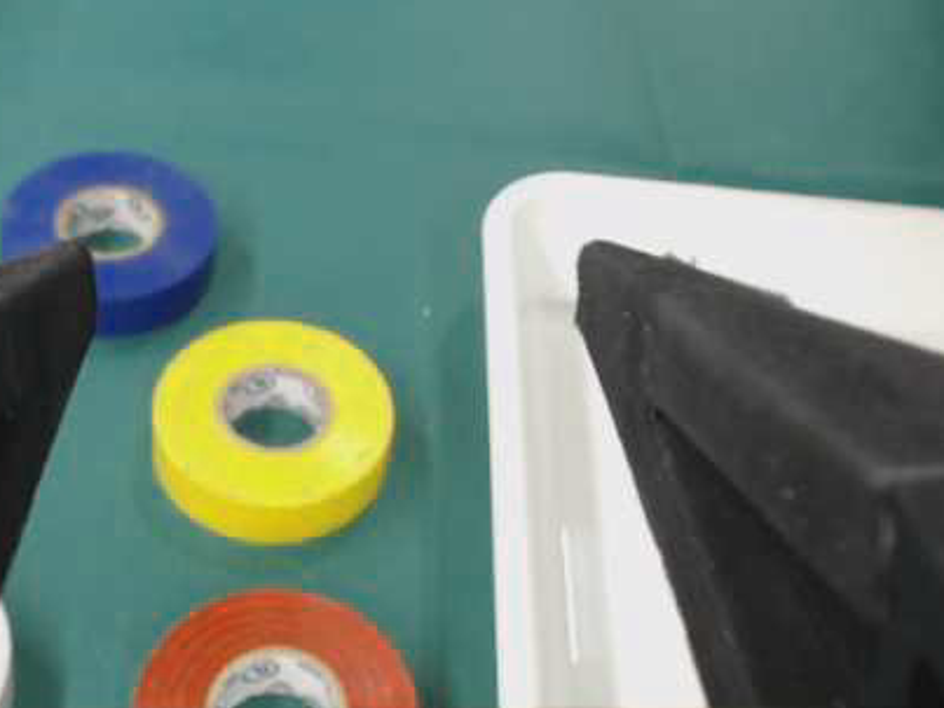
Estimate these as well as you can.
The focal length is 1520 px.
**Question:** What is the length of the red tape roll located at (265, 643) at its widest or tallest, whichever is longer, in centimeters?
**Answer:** 6.6 centimetres

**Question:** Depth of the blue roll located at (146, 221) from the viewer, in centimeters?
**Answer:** 53.3 centimetres

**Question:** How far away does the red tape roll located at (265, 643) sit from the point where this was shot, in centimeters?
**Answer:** 41.0 centimetres

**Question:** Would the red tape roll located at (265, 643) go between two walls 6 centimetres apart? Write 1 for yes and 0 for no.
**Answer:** 1

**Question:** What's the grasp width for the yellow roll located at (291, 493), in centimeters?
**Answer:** 7.2 centimetres

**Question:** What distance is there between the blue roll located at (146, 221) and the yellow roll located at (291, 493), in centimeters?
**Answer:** 13.0 centimetres

